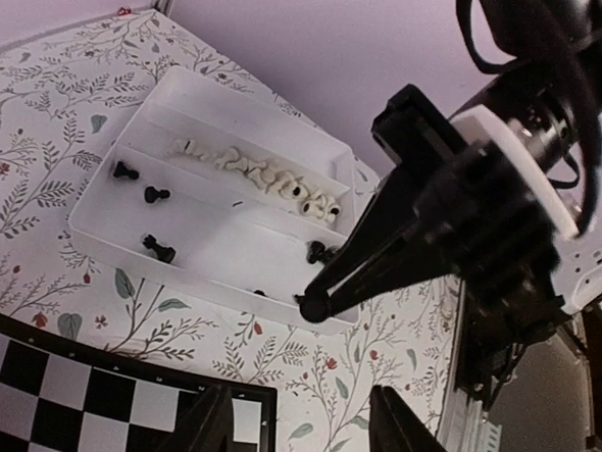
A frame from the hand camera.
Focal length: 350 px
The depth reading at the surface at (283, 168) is 40.5 centimetres.
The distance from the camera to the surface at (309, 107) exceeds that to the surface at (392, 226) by 43.1 centimetres.
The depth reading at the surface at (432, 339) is 40.0 centimetres.
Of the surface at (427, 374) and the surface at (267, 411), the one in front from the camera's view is the surface at (267, 411).
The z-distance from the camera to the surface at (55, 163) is 27.2 centimetres.
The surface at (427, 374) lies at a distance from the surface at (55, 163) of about 45.6 centimetres.
